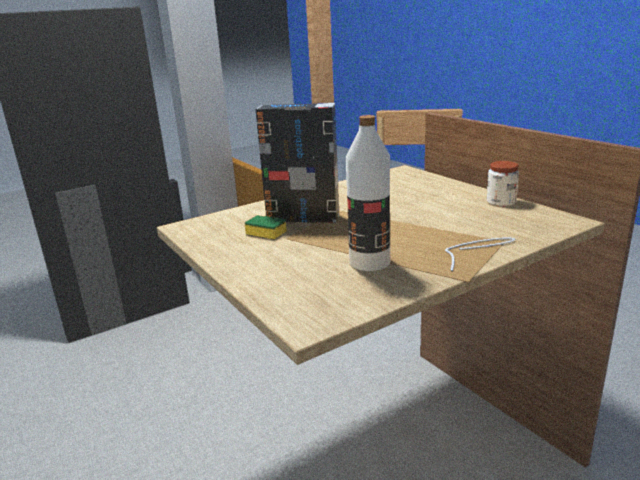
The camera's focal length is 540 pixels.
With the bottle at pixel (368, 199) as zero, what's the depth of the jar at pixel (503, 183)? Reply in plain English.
By about 0.34 m.
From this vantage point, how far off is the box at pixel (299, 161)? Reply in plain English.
It's roughly 1.35 m from the lens.
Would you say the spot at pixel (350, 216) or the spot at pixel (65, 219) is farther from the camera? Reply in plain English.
The spot at pixel (65, 219) sits farther back.
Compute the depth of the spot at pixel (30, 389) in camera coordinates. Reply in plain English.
2.18 m from the camera.
